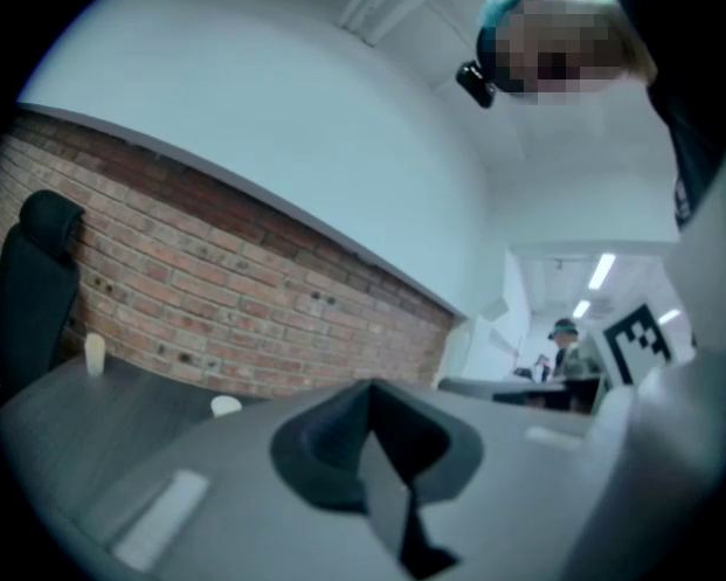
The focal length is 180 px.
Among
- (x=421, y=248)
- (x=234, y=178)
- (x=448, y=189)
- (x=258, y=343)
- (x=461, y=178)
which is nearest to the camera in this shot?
(x=234, y=178)

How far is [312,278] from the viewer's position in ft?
2.14

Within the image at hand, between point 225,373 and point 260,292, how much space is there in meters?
0.30

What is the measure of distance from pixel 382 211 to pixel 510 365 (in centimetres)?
428.8

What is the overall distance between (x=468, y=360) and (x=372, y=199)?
4.032ft

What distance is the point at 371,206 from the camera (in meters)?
0.63

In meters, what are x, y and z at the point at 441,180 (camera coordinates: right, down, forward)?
(0.467, -0.665, 0.910)

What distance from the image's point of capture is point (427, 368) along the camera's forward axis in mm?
1136

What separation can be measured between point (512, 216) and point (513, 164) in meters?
0.75

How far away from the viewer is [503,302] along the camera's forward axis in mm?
1124

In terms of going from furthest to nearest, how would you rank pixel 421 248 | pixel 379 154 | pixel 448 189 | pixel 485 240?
1. pixel 485 240
2. pixel 448 189
3. pixel 421 248
4. pixel 379 154

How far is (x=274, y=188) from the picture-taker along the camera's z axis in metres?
0.43

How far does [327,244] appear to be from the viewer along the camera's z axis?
67.7cm

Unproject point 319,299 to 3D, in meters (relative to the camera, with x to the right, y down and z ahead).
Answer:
(-0.167, 0.036, 0.672)

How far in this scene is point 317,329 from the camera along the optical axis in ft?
2.20

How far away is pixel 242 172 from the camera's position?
0.38m

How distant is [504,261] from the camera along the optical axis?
112.3 cm

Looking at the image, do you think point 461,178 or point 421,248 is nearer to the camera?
point 421,248

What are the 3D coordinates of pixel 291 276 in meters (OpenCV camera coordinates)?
(-0.254, -0.050, 0.606)

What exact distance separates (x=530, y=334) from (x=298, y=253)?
7.12 m

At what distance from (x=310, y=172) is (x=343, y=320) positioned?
565 mm

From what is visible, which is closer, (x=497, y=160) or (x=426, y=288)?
(x=426, y=288)

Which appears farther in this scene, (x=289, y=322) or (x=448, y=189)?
(x=448, y=189)
